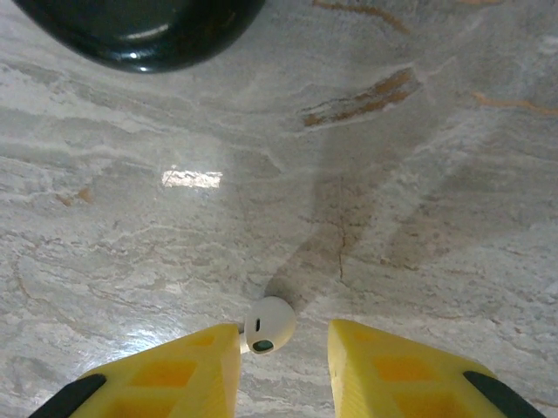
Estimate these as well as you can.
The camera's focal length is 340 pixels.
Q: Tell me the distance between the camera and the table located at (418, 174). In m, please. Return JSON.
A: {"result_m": 0.076}
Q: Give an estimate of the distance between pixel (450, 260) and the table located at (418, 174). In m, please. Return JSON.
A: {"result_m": 0.026}
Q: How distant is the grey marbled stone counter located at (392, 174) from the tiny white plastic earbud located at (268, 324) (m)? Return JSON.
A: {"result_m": 0.052}
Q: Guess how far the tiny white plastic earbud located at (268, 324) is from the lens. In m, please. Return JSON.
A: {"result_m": 0.095}
